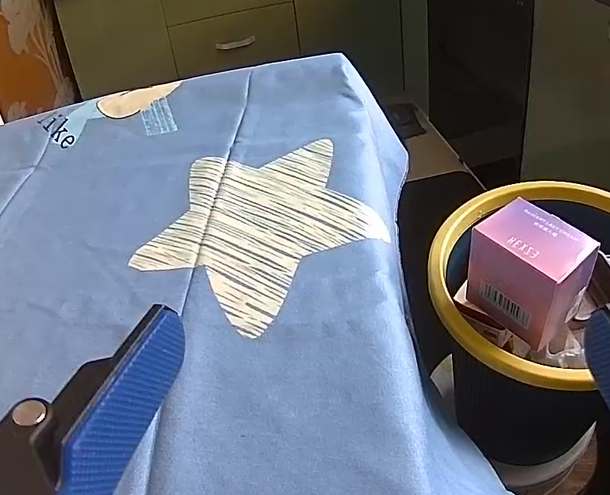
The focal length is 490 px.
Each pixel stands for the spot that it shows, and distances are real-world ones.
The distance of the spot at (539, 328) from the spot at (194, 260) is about 0.260 meters.
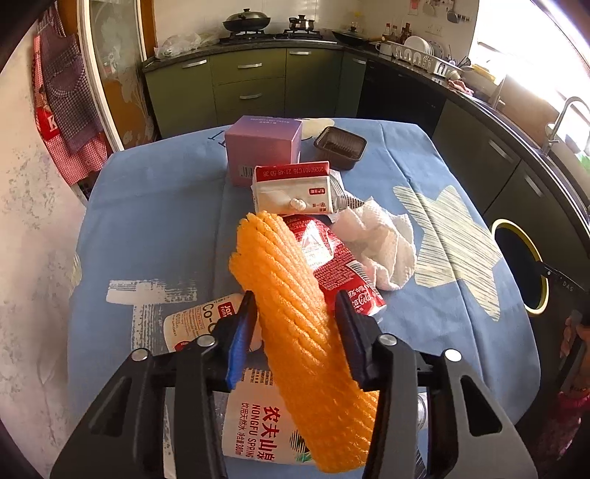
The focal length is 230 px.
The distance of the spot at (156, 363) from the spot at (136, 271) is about 0.183 meters.
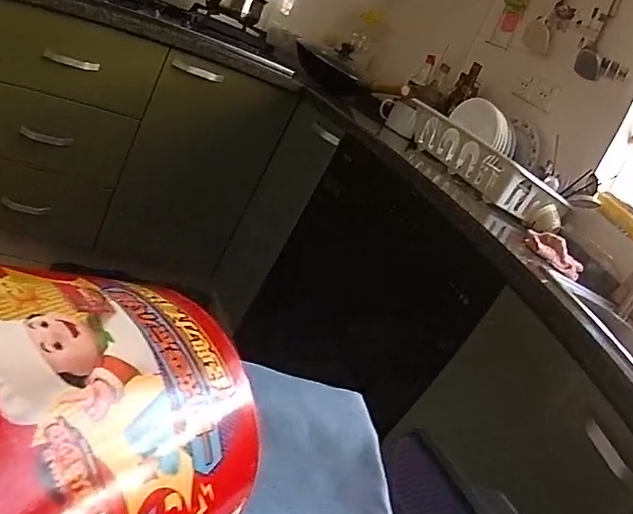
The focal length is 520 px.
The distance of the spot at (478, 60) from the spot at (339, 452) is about 1.625 meters.
